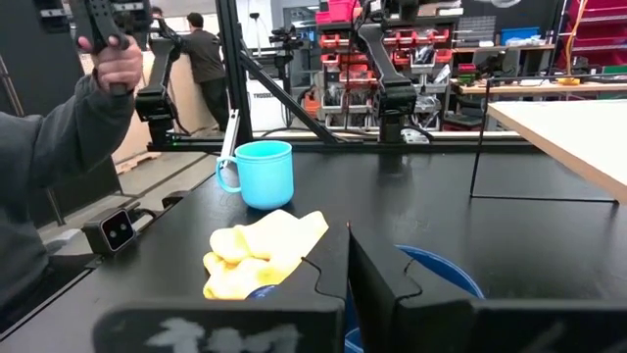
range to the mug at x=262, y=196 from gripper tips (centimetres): 39.2
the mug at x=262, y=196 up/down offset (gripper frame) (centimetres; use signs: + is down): 14.4
